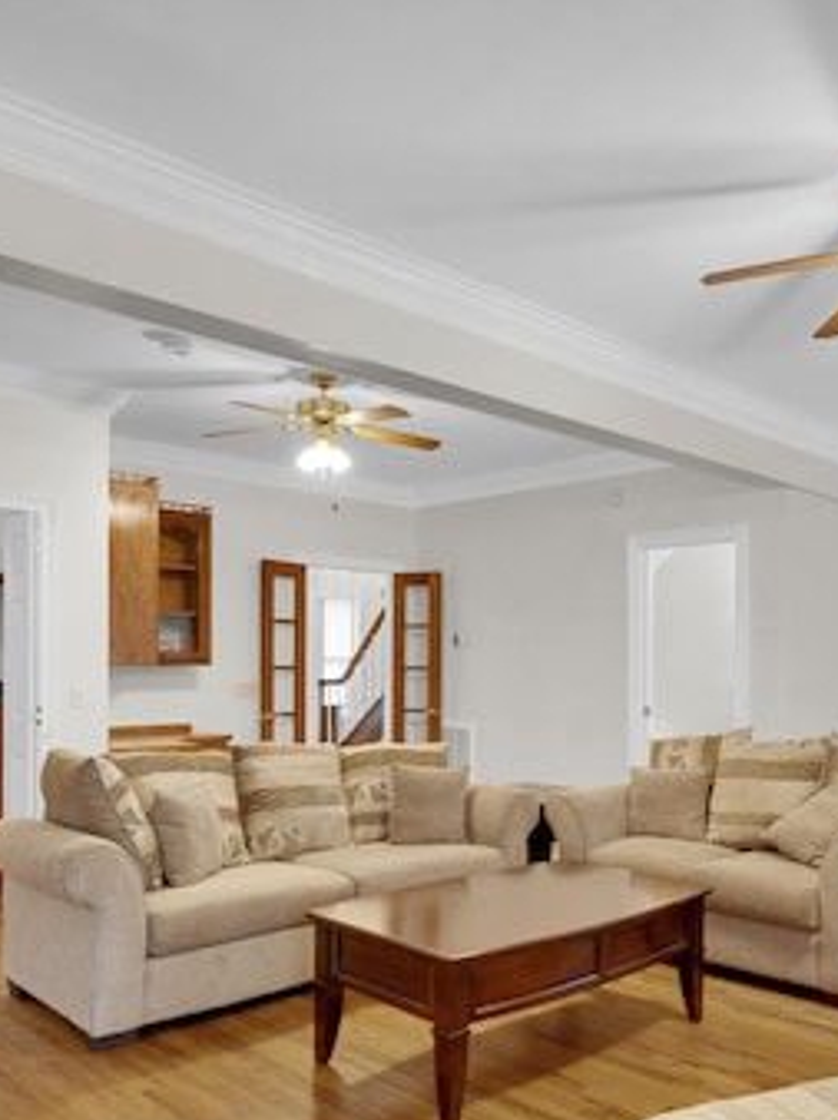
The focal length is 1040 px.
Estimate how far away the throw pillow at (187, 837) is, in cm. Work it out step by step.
Edge pixels: (186, 791), (186, 886)
Real span: about 34.6 cm
Span in pixels = 886 - 791 = 95 px
Distance = focal length * real span / span in pixels = 1040 * 34.6 / 95 = 378.8 cm
